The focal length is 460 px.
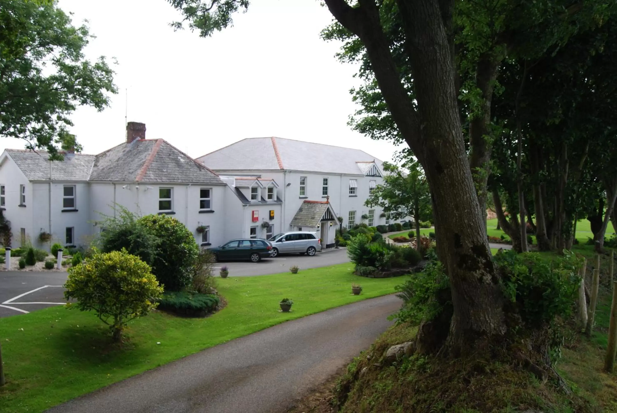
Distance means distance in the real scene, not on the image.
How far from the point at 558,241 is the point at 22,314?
18.0m

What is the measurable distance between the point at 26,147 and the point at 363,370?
20.8 meters

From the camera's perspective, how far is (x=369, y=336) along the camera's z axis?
40.6ft

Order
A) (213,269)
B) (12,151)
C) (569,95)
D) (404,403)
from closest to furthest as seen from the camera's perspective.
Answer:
1. (404,403)
2. (569,95)
3. (213,269)
4. (12,151)

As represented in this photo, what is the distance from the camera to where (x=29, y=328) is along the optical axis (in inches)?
445

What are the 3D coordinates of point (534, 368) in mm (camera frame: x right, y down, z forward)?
(2755, 1978, 5629)

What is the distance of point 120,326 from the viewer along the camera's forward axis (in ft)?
38.1

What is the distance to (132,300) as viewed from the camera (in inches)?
445

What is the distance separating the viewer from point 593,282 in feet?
36.8

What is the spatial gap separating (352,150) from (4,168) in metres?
37.7

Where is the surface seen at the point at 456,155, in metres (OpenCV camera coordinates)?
(1.83, -0.63, 5.68)

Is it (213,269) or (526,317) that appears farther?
(213,269)

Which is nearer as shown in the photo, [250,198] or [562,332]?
[562,332]

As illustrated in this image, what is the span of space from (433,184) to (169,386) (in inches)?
270

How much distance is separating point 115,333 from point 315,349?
510cm

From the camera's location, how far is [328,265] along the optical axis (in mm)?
31312

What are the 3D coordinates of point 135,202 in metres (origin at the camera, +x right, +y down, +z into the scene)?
(-11.91, -0.28, 31.73)

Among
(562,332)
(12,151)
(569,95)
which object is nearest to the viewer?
(562,332)

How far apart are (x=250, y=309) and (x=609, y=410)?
39.1 ft

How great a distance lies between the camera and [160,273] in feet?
53.9

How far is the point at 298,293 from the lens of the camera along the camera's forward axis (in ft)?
64.6

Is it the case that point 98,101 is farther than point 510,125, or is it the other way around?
point 98,101

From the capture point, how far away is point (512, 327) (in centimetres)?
593
